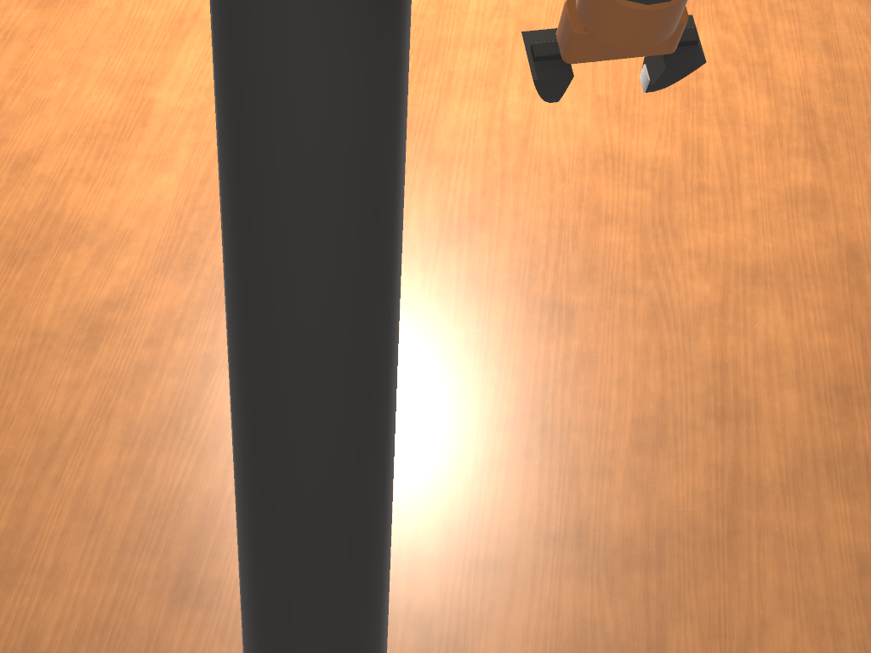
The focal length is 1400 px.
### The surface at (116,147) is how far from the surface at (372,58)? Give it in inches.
42.7 in

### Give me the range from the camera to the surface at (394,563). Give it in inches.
41.7 in

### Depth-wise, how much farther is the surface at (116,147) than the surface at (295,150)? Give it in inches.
40.3 in

